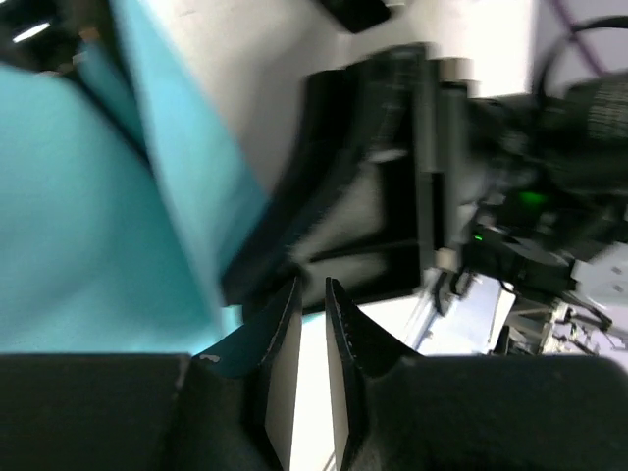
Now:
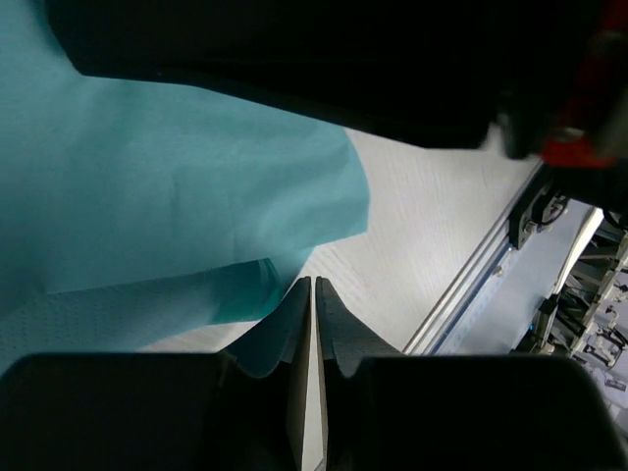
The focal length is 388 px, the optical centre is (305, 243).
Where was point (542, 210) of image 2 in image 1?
[455, 284]
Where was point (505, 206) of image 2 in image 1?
[429, 283]
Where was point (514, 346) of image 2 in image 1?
hidden
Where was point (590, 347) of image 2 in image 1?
hidden
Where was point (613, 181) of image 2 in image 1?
[505, 259]
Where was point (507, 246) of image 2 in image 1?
[437, 313]
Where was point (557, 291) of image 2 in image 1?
[493, 347]
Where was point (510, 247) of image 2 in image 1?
[437, 315]
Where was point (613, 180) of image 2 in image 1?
[505, 258]
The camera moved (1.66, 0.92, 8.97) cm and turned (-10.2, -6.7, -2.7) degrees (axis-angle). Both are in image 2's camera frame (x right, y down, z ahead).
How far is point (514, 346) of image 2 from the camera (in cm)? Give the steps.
Same point in image 1: hidden, so can't triangulate
Depth by eye ≈ 77.7 cm
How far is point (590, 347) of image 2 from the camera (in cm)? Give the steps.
Same point in image 1: hidden, so can't triangulate
Depth by eye ≈ 383.6 cm
